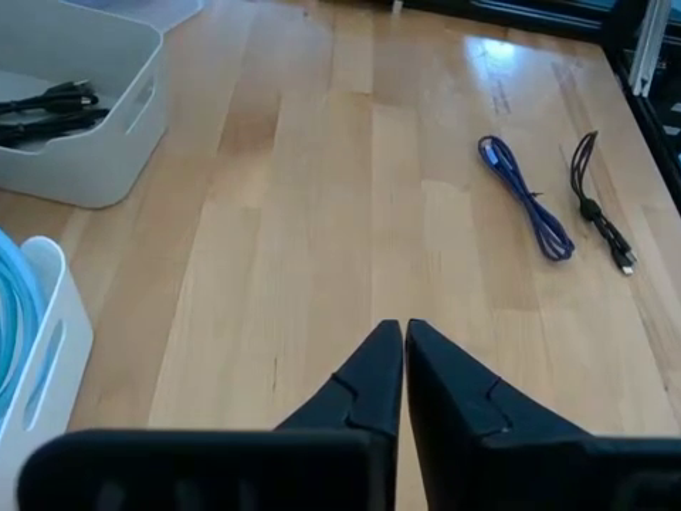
the point at (236,327)–the white bin @ (112,142) distance - 15.7 centimeters
range to the point at (315,158) - 42.9 centimeters
far object the white bin @ (112,142) vs the point at (385,39) - the point at (385,39)
spatial distance the point at (315,158) to the point at (412,128) - 11.3 centimeters
the point at (412,128) or the point at (680,405) in front - the point at (680,405)
the point at (327,406) camera depth - 6.6 centimeters
nearer the camera, the point at (432,131) or the point at (236,327) - the point at (236,327)
the point at (432,131) to the point at (680,405) dist - 32.6 centimeters
